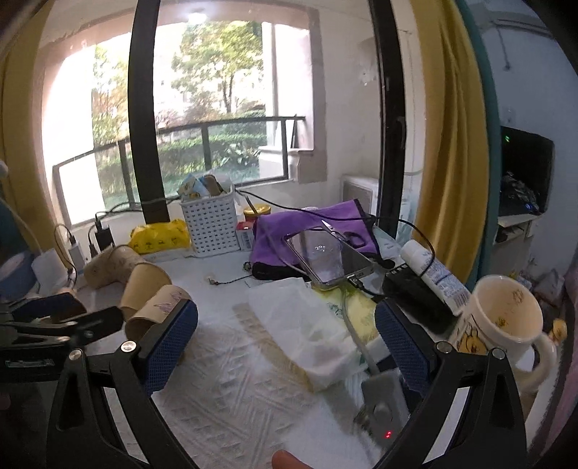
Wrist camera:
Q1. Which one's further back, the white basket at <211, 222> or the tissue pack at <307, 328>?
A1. The white basket

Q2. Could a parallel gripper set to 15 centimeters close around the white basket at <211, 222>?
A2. Yes

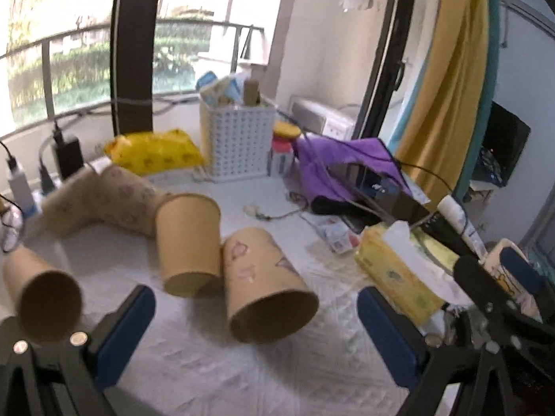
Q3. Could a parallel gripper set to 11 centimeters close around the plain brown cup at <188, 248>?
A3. Yes

